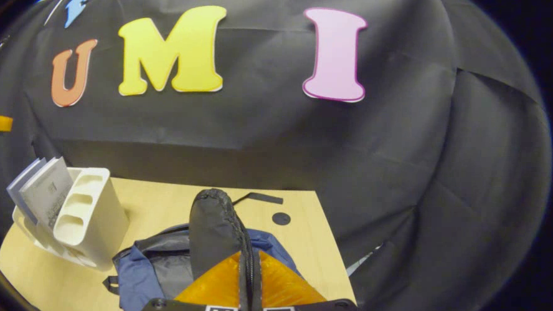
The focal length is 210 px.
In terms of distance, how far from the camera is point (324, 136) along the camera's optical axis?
1.948ft

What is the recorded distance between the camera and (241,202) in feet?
2.069

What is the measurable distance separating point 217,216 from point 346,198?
624 mm

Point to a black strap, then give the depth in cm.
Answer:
(258,197), 66.0 cm

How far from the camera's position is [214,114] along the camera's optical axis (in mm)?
553

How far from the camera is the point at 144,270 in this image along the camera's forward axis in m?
0.302

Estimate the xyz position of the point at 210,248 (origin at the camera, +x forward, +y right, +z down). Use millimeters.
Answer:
(148, -53, 87)

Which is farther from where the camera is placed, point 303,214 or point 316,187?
point 316,187

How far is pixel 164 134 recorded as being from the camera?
1.877 feet

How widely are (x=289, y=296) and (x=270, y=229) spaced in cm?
48.2

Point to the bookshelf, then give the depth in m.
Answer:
[93,218], 0.278 m

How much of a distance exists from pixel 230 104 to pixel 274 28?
27.4 cm

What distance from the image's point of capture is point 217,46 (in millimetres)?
466

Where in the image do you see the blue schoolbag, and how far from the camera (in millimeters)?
[137,277], 278 millimeters

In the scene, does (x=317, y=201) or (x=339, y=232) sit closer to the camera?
(x=317, y=201)

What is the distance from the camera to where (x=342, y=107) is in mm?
551

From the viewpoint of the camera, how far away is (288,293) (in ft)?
0.253

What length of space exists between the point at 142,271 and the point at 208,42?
659 millimetres

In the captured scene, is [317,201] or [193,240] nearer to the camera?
[193,240]

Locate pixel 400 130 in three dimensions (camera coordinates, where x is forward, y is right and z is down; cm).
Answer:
(57.6, 40.4, -10.4)

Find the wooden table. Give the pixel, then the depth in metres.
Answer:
(152, 205), 0.550 metres
